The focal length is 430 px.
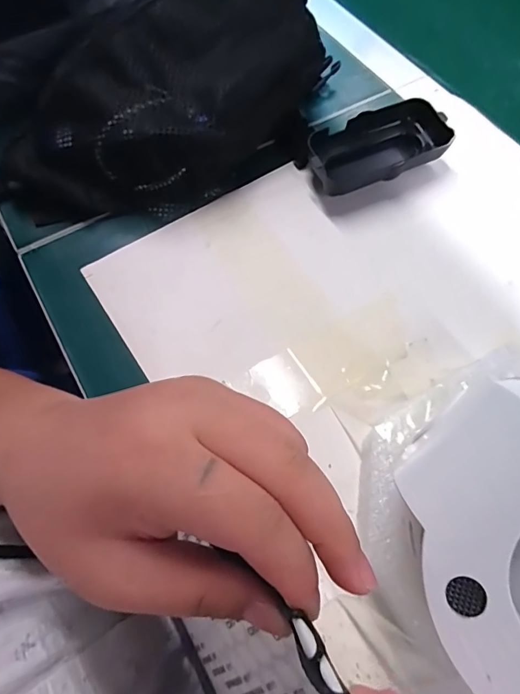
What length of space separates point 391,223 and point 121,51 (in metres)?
0.223

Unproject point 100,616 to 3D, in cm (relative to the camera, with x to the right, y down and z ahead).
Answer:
(-8.7, 14.7, 23.3)

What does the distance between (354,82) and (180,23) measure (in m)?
0.170

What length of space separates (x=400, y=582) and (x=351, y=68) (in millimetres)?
411

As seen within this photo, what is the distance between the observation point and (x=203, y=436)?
12.1 cm

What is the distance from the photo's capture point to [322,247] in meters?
0.316

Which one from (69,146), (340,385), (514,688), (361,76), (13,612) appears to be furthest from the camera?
(361,76)

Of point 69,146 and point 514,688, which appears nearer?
point 514,688

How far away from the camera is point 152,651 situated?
0.247m

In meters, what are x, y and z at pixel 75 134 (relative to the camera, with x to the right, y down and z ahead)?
(-0.129, -0.149, 0.306)

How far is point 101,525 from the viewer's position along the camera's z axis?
11.9 cm

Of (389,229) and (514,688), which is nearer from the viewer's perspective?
(514,688)

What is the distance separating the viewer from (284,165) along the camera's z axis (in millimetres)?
349

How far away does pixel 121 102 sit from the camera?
29.1 centimetres

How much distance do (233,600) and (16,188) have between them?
0.340m

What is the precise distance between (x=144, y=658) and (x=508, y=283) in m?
0.328

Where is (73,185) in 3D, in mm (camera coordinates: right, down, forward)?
(-134, -117, 316)

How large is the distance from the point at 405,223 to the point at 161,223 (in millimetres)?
186

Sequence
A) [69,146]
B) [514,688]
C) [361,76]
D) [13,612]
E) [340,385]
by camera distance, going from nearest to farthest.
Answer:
1. [514,688]
2. [13,612]
3. [340,385]
4. [69,146]
5. [361,76]

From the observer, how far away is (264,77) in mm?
313

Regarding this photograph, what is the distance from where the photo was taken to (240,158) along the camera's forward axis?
1.094 ft

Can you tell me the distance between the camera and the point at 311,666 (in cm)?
11.3

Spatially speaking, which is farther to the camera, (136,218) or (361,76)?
(361,76)
